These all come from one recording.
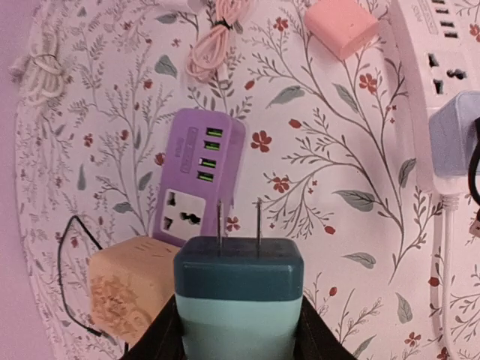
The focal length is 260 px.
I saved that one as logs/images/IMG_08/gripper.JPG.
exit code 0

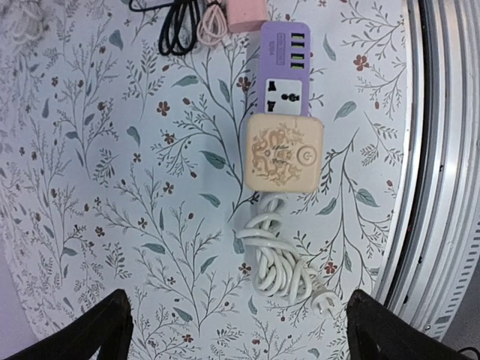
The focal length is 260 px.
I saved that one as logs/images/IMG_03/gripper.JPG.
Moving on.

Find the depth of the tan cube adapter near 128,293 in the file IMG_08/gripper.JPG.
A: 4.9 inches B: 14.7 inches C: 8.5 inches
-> A
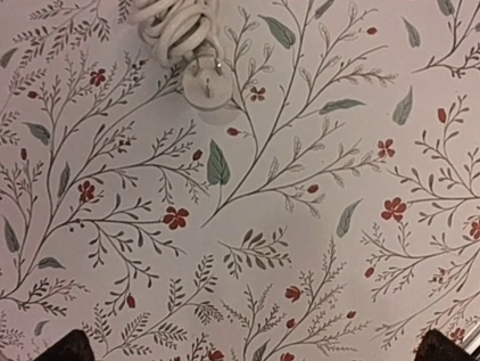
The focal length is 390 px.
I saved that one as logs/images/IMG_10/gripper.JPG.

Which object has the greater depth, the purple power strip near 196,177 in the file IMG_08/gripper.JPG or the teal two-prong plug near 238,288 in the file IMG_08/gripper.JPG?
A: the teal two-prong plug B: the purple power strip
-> B
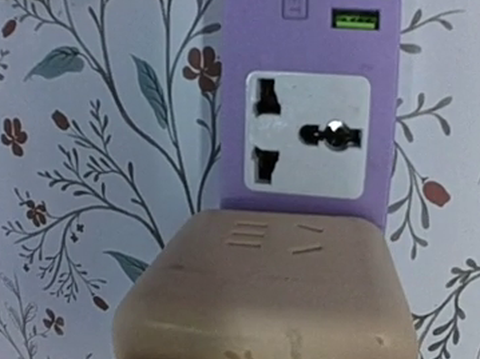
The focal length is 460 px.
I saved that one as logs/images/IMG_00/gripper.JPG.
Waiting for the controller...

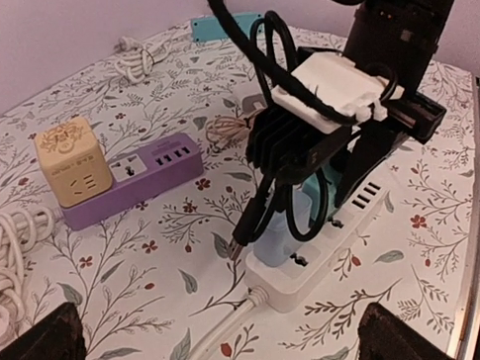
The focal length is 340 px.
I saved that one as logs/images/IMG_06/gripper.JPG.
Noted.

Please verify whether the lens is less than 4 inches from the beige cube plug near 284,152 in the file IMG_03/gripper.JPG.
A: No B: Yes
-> A
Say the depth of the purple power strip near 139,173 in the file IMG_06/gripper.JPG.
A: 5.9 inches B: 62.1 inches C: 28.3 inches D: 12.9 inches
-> D
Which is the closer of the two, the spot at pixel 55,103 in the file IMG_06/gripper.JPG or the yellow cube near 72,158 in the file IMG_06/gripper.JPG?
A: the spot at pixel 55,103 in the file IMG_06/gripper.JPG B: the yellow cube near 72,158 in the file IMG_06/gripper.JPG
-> B
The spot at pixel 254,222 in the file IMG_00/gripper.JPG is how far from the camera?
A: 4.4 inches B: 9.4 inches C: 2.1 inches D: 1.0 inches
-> A
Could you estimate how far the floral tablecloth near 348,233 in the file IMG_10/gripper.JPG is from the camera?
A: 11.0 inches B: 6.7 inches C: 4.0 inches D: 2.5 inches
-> A
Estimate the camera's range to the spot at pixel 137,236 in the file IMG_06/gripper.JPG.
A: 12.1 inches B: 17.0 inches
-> A
